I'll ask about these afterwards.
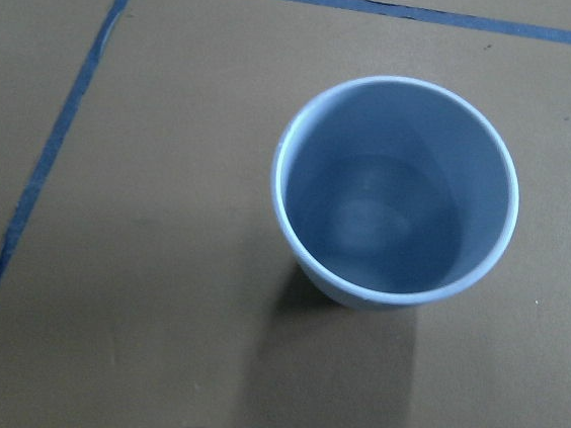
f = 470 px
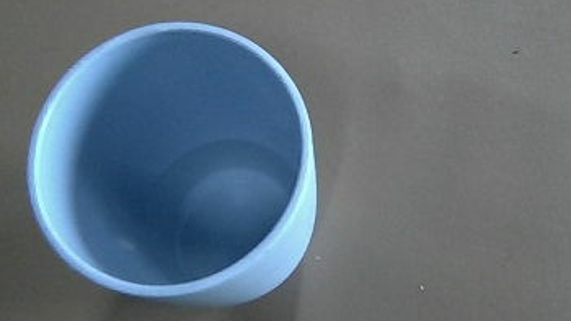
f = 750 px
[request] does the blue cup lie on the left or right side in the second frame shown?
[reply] Left.
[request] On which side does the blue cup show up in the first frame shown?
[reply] Right.
